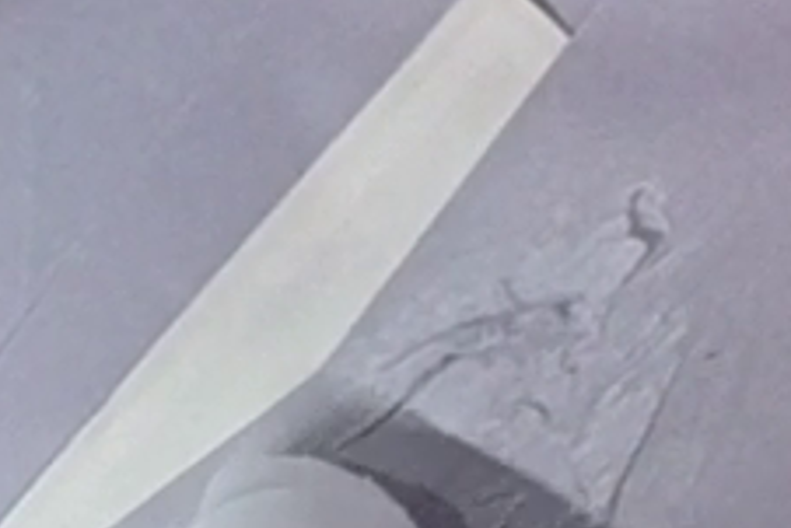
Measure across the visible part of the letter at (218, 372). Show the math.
Real span ≈ 1.3 cm
Opposite edges: (169, 329), (264, 412)
Span in the image = √((264 − 169)² + (412 − 329)²) = 126 px
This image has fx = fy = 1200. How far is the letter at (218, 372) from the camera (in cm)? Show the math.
Depth = focal length × real span / span in the image = 1200 × 1.3 / 126 = 12.4 cm
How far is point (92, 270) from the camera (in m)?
0.123
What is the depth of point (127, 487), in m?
0.126
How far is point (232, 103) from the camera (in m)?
0.111
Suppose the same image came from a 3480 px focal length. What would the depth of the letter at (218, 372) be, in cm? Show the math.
Depth = focal length × real span / span in the image = 3480 × 1.3 / 126 = 35.9 cm
